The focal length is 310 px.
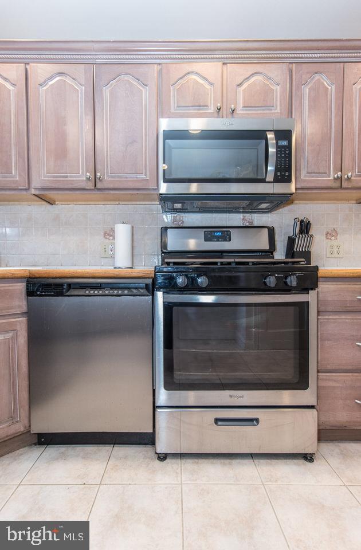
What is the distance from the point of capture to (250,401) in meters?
1.53

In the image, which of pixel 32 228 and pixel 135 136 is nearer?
pixel 135 136

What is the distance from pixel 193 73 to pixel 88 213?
1.08m

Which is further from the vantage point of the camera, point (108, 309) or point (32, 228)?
point (32, 228)

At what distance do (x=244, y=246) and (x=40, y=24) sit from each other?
5.51 ft

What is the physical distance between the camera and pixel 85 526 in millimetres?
1128

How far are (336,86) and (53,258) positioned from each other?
205cm

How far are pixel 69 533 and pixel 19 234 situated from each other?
174 cm

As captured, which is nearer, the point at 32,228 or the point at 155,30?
the point at 155,30

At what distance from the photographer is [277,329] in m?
1.54

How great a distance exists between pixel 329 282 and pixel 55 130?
5.67 ft

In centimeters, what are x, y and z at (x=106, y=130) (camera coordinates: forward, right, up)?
(177, -43, 83)

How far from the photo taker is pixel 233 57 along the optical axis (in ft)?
5.74

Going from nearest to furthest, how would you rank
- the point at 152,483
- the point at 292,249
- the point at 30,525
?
the point at 30,525
the point at 152,483
the point at 292,249

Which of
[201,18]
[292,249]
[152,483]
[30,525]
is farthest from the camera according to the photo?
[292,249]

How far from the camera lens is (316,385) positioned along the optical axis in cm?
154

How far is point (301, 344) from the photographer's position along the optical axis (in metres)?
1.54

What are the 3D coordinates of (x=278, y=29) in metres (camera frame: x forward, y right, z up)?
(1.69, 0.54, 1.35)

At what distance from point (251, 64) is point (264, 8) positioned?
25 centimetres

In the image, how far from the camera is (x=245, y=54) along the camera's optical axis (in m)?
1.75

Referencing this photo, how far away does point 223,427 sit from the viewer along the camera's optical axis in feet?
4.99

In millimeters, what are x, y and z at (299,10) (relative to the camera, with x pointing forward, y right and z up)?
(1560, 605, 1339)

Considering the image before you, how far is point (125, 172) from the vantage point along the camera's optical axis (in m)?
1.79
